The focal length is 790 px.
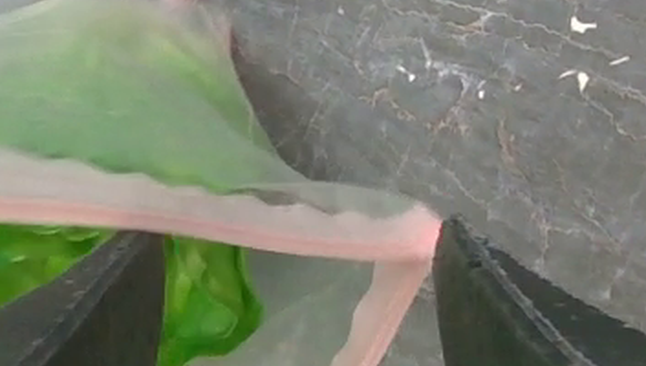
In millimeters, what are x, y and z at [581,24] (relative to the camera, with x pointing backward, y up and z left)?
(-340, 69, -111)

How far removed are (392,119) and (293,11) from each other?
0.236 feet

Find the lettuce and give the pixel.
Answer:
(11, 247)

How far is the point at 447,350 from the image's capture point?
13.6 cm

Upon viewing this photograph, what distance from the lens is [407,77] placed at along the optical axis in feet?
1.150

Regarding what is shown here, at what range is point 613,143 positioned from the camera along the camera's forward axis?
1.069 feet

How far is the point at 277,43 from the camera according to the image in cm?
36.7

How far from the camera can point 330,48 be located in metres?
0.361

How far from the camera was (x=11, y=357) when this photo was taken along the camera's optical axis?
8.2cm

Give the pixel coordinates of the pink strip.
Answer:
[85, 193]

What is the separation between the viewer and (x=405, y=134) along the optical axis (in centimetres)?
34.5

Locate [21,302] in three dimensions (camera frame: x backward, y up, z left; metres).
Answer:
(-0.100, -0.015, 0.038)

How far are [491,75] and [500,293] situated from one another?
9.92 inches

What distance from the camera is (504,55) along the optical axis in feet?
1.127

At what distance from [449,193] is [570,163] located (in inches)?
2.00
